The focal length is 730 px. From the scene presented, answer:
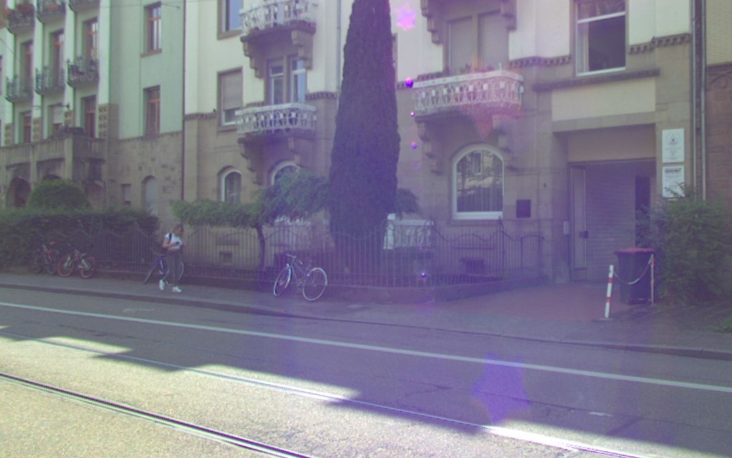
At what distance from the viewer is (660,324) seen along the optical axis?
11.6m

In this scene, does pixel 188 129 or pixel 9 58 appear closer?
pixel 188 129

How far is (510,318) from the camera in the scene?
1274 cm

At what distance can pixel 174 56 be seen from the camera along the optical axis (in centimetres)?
3007

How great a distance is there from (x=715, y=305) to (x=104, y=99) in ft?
88.7

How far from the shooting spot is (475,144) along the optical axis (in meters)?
20.3

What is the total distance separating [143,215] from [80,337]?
17677mm

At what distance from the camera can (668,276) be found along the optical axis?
1382 cm

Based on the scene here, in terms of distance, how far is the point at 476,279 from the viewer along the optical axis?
57.9 ft

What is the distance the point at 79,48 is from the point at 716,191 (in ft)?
94.5

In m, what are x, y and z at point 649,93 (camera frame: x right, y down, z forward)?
(6.75, -3.12, 16.97)

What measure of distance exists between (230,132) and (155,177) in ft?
16.4

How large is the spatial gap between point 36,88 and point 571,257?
27.9m

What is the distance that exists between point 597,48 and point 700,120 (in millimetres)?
5749

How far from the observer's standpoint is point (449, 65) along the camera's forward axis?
20926 mm

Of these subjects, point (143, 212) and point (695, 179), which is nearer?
point (695, 179)

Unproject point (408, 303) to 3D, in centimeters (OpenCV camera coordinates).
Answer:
(87, 146, 1479)

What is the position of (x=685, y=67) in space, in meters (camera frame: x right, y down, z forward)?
(7.37, -3.62, 16.41)

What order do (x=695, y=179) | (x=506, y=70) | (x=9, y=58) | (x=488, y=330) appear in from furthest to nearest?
1. (x=9, y=58)
2. (x=506, y=70)
3. (x=695, y=179)
4. (x=488, y=330)

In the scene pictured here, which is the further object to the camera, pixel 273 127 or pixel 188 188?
pixel 188 188

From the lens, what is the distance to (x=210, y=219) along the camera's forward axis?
20.9 meters

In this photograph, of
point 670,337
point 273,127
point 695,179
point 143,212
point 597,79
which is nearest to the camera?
point 670,337

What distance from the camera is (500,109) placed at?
1853 cm
